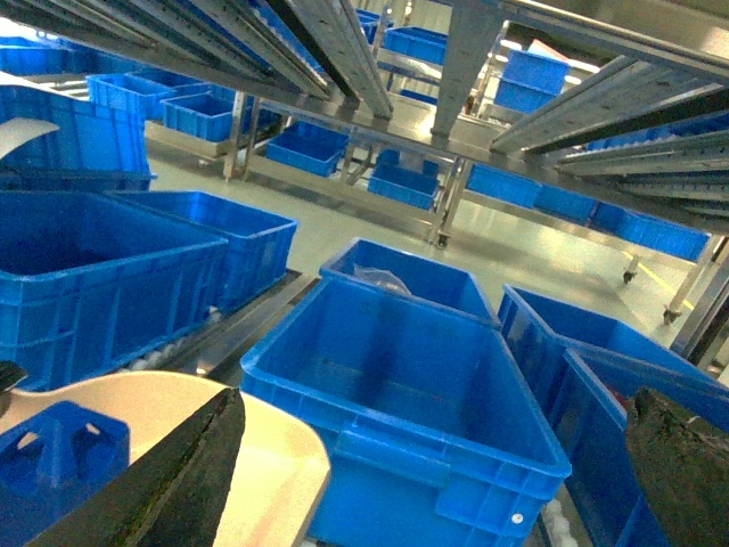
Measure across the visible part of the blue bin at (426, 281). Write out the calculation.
Real size ≈ 34.1 cm
Opposite edges: (335, 255), (487, 299)
Apparent size = √((487 − 335)² + (299 − 255)²) = 158 px
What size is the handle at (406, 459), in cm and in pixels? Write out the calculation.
Real size ≈ 10.1 cm
Opposite edges: (339, 437), (449, 474)
Apparent size = √((449 − 339)² + (474 − 437)²) = 116 px
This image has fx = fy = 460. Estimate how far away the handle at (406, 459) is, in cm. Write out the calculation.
Distance = focal length × real size ÷ apparent size = 460 × 10.1 ÷ 116 = 40.1 cm
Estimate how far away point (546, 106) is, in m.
0.589
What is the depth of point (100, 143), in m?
1.082
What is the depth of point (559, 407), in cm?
76.8
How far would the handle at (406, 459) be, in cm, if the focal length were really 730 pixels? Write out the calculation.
Distance = focal length × real size ÷ apparent size = 730 × 10.1 ÷ 116 = 63.6 cm
